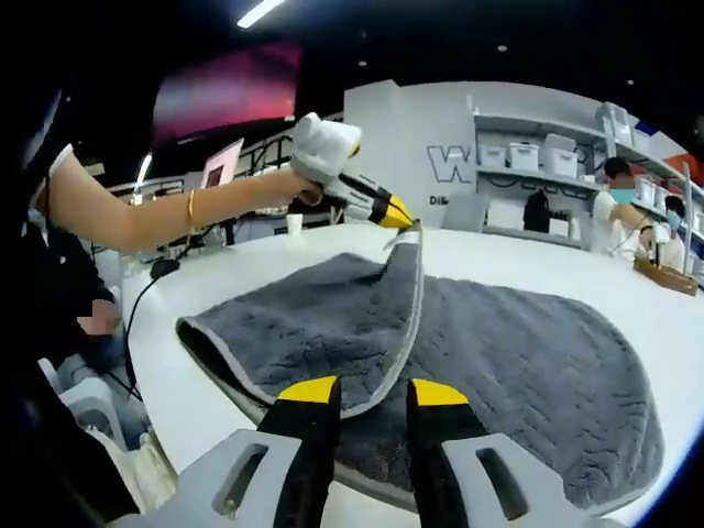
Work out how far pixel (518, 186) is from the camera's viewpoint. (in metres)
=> Roughly 2.052 metres
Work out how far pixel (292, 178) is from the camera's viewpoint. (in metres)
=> Roughly 0.266 metres
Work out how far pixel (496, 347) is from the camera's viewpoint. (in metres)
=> Roughly 0.179 metres
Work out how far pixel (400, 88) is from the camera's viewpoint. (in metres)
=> Roughly 2.298 metres
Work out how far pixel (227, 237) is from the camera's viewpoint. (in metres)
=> Roughly 0.781 metres
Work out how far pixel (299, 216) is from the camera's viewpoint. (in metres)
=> Roughly 0.942 metres
